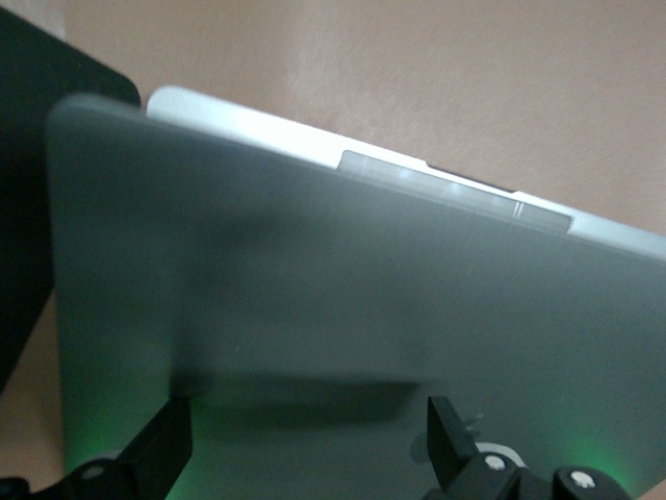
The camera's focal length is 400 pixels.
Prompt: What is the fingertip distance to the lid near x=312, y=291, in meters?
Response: around 0.059 meters

